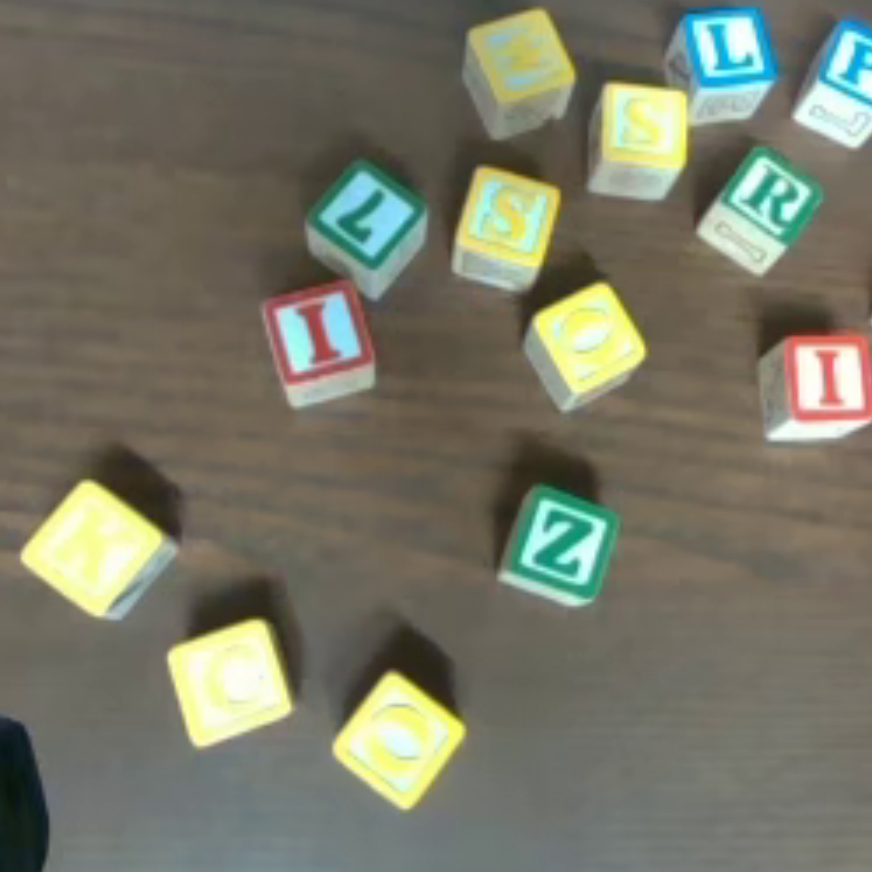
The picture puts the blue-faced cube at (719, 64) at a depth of 41.0 cm.
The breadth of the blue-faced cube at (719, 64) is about 3.8 cm.
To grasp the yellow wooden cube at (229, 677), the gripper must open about 3.0 cm.
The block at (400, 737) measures 3.0 cm across.
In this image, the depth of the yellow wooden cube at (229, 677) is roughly 33.6 cm.
